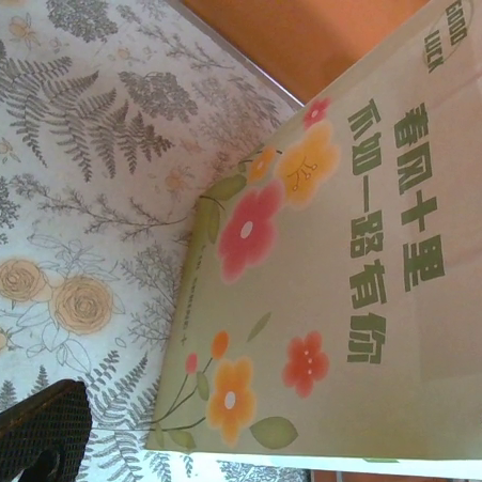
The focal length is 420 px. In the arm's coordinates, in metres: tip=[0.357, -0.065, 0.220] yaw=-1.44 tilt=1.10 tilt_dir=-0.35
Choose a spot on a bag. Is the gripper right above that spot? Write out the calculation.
Bag: at (386, 267)
Spot straight below the gripper: (40, 430)
Gap right in the image ≈ 0.068 m
Gap up in the image ≈ 0.058 m
Image right, in the arm's axes = (cos(yaw), sin(yaw)) = (cos(-1.44), sin(-1.44)) = (0.130, -0.991)
Image up, in the arm's axes = (-sin(yaw), cos(yaw)) = (0.991, 0.130)
Move = gap right × image right + gap up × image up = 0.068 × (0.130, -0.991) + 0.058 × (0.991, 0.130) = (0.066, -0.060) m
Target = tip + move = (0.357, -0.065) + (0.066, -0.060) = (0.423, -0.125) m
Distance to move = √(0.066² + (-0.060)²) = 0.089 m
Lined up (within 0.02 m)? 0.089 ≥ 0.02, so no
